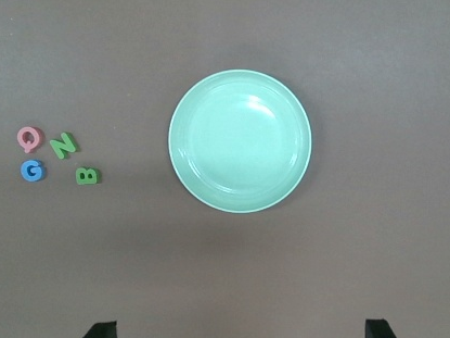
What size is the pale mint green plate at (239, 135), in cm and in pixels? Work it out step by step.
Physical span ≈ 19.8 cm
Edge pixels: (240, 70), (240, 212)
Span in pixels = 212 − 70 = 142 px
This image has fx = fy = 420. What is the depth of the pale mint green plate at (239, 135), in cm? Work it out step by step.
Depth = focal length × physical span / span in pixels = 420 × 19.8 / 142 = 58.6 cm
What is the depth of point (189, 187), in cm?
59.3
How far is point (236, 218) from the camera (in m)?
0.62
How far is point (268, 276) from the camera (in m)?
0.64
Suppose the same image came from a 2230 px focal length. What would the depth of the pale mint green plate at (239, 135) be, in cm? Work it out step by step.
Depth = focal length × physical span / span in pixels = 2230 × 19.8 / 142 = 310.9 cm
